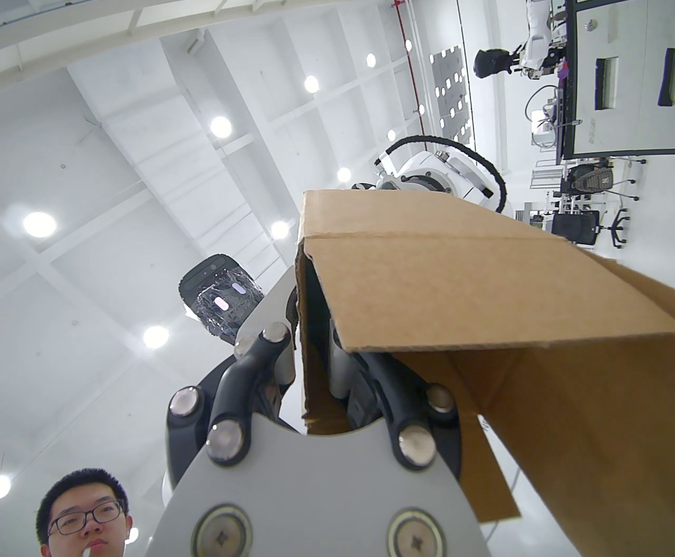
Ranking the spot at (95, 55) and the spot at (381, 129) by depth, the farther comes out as the spot at (381, 129).
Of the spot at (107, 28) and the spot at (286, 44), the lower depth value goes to the spot at (107, 28).
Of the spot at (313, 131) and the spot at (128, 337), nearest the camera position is the spot at (128, 337).
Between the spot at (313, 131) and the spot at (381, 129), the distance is 1.74 m.
